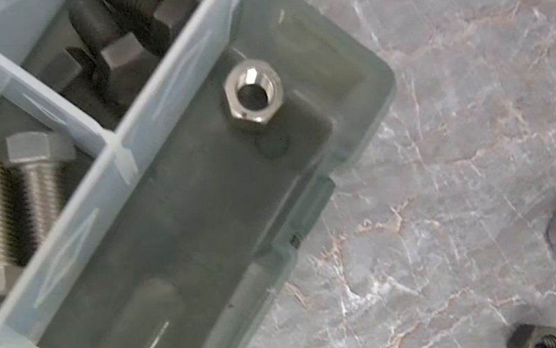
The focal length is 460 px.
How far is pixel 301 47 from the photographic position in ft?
0.609

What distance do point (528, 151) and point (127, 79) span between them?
0.599 ft

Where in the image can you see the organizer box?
(368, 88)

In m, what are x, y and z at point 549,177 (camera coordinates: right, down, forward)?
(0.125, 0.004, 0.231)

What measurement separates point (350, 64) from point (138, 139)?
7.9 centimetres

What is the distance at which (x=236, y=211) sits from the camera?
19.6cm

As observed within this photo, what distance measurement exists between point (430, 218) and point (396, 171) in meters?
0.025

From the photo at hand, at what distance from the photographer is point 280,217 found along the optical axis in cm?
19.6

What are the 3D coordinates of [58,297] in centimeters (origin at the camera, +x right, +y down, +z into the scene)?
(-8.3, 4.4, 16.4)

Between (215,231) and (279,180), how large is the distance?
0.113 feet

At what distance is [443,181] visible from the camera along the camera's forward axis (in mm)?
220

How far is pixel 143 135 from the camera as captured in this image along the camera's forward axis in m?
0.160

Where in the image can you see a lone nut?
(251,98)

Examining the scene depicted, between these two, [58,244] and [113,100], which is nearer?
[58,244]

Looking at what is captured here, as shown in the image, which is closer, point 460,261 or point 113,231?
point 113,231

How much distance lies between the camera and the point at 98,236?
0.560ft

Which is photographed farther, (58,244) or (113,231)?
(113,231)

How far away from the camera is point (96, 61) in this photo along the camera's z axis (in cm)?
18.5

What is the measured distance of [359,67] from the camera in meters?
0.174
